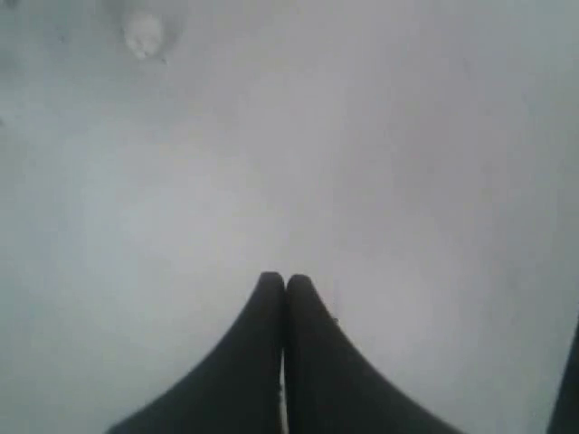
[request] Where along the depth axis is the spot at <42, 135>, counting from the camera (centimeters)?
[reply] Roughly 20.4 cm.
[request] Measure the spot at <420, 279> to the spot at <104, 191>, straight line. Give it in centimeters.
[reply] Roughly 19.4 cm.
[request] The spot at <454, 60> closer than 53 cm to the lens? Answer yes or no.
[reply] Yes.
